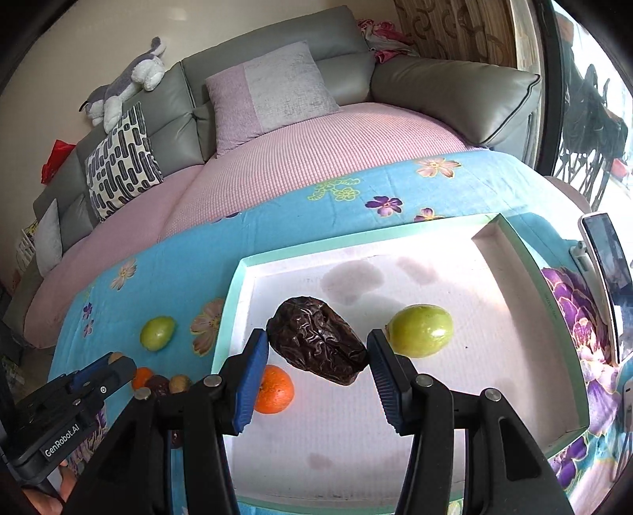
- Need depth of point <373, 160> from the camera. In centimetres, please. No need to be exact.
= 40
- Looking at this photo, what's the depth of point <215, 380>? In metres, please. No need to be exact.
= 0.08
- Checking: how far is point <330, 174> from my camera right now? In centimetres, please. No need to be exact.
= 41
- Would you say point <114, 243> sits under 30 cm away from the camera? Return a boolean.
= false
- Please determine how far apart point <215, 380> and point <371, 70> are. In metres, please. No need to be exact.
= 1.05
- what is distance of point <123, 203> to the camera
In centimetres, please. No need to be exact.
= 69
